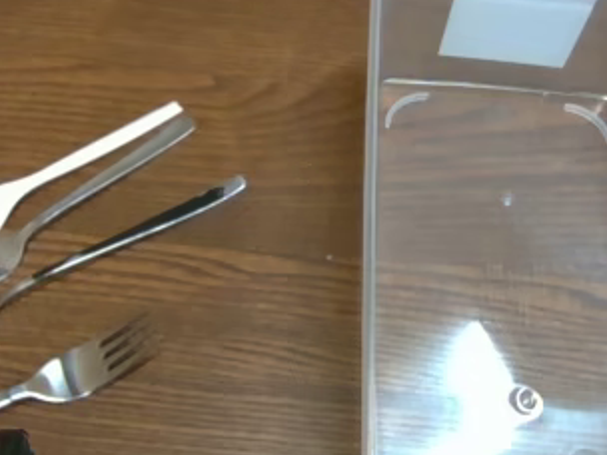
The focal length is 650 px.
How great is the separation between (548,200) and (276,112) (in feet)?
0.569

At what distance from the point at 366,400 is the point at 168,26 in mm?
278

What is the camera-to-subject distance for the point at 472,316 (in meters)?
0.342

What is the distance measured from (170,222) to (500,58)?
222 millimetres

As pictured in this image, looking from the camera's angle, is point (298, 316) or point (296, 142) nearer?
point (298, 316)

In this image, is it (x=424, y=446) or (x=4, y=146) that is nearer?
(x=424, y=446)

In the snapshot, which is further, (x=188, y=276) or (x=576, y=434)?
(x=188, y=276)

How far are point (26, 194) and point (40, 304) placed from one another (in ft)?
0.220

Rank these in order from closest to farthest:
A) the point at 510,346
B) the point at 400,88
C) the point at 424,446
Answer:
1. the point at 424,446
2. the point at 510,346
3. the point at 400,88

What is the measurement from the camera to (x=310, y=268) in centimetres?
35.4

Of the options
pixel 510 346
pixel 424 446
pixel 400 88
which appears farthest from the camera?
pixel 400 88

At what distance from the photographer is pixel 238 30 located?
438 mm

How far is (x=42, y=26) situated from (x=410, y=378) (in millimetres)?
324

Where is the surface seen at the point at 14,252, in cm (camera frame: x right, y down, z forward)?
(-15.2, 1.3, 35.4)

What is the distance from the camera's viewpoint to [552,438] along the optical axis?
31.2cm

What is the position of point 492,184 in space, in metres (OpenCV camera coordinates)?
(0.114, -0.026, 0.383)

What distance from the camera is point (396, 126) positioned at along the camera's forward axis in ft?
1.318

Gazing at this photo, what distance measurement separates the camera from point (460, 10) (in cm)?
36.5

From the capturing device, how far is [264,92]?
0.413m

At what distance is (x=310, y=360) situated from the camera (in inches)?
13.00

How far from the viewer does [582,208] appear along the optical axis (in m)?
0.375

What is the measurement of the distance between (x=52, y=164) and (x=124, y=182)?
0.139 ft

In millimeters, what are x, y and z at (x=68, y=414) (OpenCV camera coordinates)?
(-111, 89, 317)
